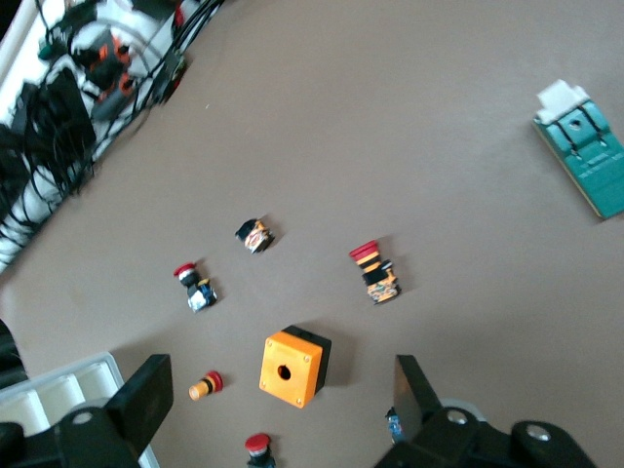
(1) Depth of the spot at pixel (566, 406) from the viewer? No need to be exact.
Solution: 41cm
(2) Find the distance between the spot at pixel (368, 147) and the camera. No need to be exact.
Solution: 48cm
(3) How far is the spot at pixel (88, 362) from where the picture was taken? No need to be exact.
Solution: 74cm
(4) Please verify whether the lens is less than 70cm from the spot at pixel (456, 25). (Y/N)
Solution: Y
